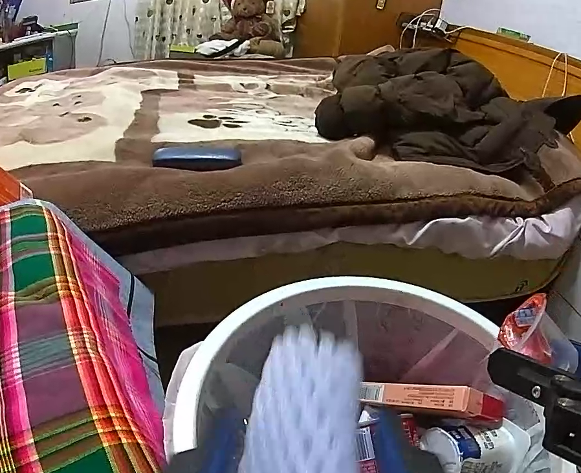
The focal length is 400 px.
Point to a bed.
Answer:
(244, 161)

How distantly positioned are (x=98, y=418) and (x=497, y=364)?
0.201m

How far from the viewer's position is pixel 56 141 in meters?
0.692

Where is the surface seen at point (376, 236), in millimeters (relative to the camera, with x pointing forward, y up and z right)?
(597, 2, 130)

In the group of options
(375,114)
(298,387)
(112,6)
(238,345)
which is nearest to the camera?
(298,387)

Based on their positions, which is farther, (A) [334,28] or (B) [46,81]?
(A) [334,28]

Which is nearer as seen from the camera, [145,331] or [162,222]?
[145,331]

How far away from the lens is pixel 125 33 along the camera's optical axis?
7.061ft

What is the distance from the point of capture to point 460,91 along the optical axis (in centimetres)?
81.9

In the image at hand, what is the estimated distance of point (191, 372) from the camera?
202 millimetres

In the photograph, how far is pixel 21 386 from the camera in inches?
6.95

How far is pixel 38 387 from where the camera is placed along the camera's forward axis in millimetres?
179

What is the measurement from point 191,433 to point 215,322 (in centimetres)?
42.3

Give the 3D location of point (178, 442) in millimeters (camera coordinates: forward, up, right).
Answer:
(164, -94, -54)

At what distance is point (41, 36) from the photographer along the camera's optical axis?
1696mm

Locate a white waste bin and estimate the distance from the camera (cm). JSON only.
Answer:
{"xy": [205, 362], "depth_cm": 20.9}

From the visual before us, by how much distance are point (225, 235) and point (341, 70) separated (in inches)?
25.02

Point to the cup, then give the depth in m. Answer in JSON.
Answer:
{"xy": [528, 330], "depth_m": 0.172}

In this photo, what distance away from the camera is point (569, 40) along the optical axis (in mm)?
1025

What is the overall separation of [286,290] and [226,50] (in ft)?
7.203
